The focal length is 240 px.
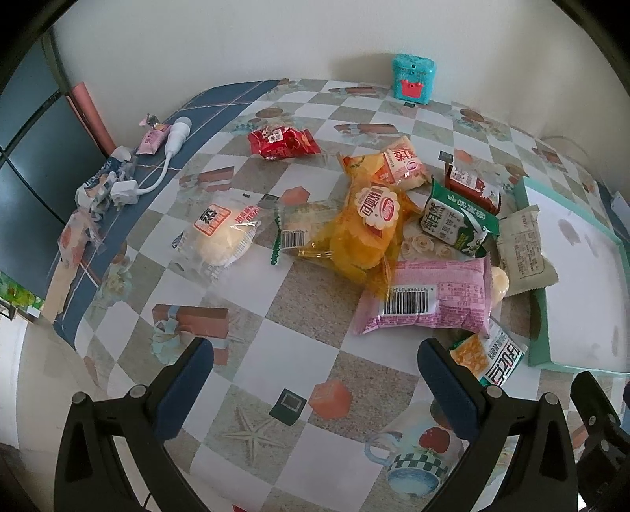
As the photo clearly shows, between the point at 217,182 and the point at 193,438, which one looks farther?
the point at 217,182

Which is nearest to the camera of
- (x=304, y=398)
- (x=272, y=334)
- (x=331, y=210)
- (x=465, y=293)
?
(x=465, y=293)

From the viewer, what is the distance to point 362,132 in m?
0.302

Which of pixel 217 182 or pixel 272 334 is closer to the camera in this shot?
pixel 272 334

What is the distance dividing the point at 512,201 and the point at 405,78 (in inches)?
11.21

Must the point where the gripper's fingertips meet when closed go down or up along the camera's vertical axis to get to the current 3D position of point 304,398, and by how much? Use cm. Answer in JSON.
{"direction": "down", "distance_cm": 6.0}

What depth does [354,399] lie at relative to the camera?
15.7 centimetres

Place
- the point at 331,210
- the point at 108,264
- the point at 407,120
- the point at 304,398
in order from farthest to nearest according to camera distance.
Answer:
1. the point at 407,120
2. the point at 108,264
3. the point at 331,210
4. the point at 304,398

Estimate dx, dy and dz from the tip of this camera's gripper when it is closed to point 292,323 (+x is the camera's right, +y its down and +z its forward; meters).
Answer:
(-0.017, 0.007, 0.060)

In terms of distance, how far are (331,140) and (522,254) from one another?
0.272 meters

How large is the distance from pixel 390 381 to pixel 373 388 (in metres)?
0.013

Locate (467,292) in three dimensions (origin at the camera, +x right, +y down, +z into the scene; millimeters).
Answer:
(103, 14, 138)

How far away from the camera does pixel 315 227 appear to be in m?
0.205

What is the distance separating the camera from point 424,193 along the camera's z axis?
239 mm

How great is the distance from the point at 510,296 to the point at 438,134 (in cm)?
26.2

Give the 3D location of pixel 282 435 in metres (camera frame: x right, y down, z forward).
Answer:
(-0.023, 0.121, 0.147)

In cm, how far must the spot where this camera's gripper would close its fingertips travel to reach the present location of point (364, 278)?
5.8

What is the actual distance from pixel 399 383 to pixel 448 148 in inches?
12.25

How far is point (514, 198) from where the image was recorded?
0.226m

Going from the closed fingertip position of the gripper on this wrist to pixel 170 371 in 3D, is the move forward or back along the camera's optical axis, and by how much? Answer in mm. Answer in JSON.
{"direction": "back", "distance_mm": 58}

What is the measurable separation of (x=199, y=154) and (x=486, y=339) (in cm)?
43.5

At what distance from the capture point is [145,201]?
29.5 centimetres

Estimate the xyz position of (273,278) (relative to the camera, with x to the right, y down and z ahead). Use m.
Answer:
(-0.035, 0.007, 0.211)

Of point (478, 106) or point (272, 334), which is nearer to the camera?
point (272, 334)

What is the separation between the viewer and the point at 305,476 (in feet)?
0.424

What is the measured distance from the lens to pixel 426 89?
314 millimetres

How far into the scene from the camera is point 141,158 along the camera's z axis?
371 millimetres
